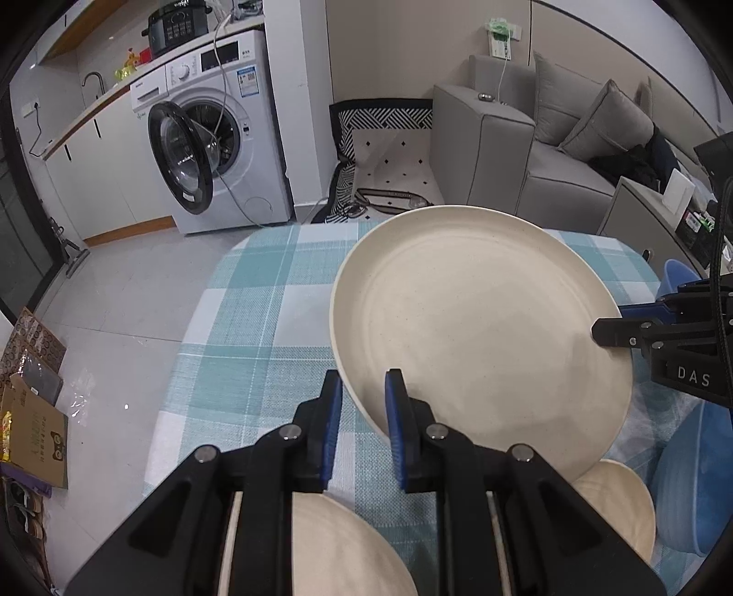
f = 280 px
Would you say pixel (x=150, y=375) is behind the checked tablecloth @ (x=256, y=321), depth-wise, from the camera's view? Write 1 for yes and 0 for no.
1
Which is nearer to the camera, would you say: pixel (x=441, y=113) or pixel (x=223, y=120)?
pixel (x=223, y=120)
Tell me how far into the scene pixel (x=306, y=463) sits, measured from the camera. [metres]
0.068m
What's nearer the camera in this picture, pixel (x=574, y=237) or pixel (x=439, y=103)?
pixel (x=574, y=237)
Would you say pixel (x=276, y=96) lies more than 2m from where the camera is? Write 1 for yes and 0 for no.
0
